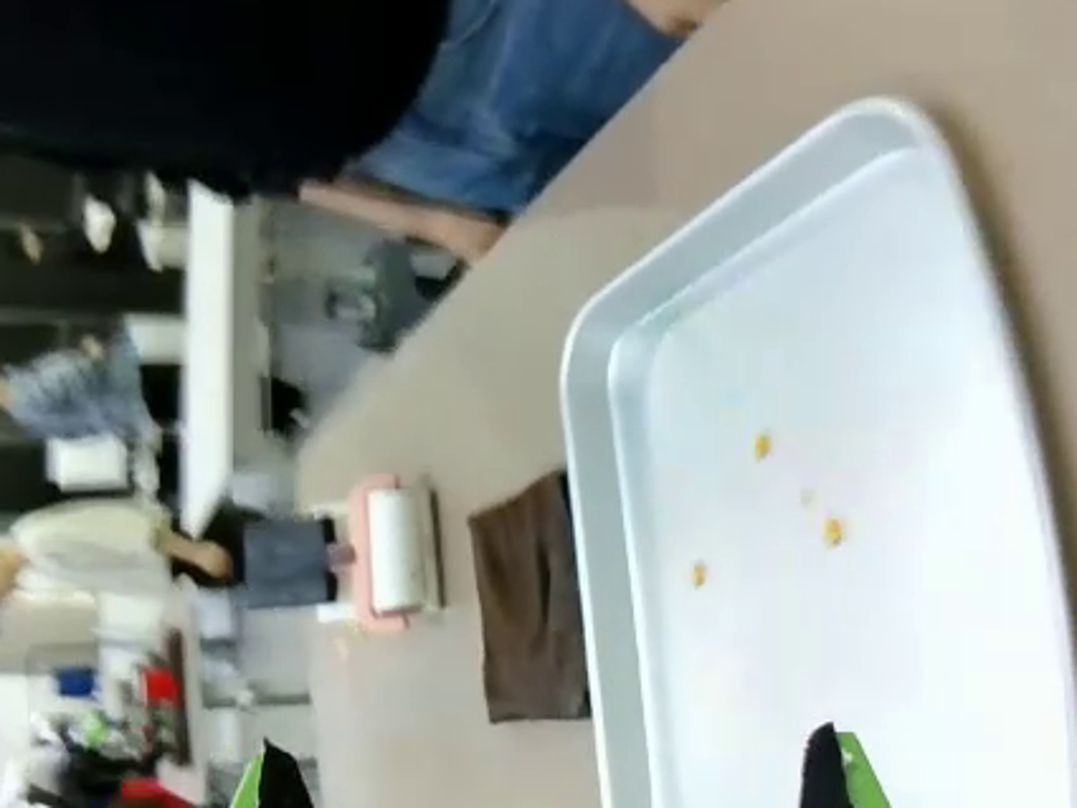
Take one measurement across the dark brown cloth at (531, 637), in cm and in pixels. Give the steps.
Actual size ≈ 15.5 cm
Opposite edges: (519, 496), (539, 718)
Size in pixels = √((539 - 519)² + (718 - 496)²) = 223 px
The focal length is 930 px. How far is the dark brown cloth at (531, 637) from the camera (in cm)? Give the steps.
Distance from the camera = focal length × actual size / size in pixels = 930 × 15.5 / 223 = 64.6 cm
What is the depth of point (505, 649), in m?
0.666
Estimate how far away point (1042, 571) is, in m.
0.300
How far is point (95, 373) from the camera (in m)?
3.846
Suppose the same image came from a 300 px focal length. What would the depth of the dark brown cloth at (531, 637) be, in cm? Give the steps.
Distance from the camera = focal length × actual size / size in pixels = 300 × 15.5 / 223 = 20.9 cm
